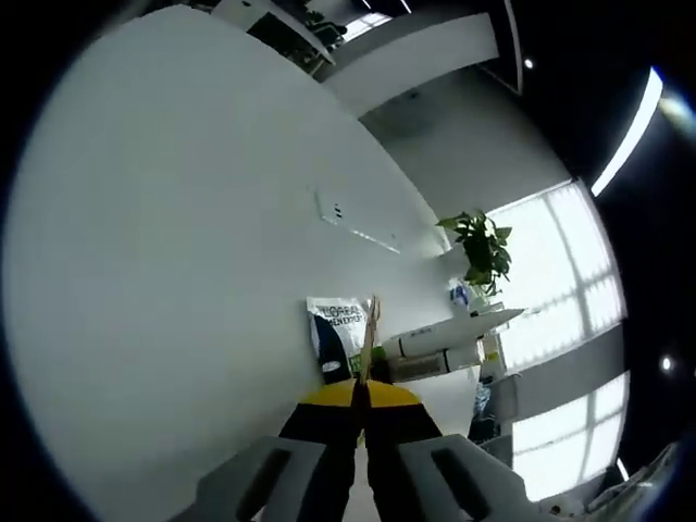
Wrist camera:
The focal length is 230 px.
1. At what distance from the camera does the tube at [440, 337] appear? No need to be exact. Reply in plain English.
Relative to the camera, the tube at [440, 337] sits at a depth of 23 cm.
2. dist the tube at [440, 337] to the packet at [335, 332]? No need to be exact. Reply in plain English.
A straight line from the tube at [440, 337] to the packet at [335, 332] would be 11 cm long.
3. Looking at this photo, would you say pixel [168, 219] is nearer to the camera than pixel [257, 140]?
Yep
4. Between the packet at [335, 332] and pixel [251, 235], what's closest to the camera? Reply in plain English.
Checking the packet at [335, 332] against pixel [251, 235], the one with less depth is pixel [251, 235].
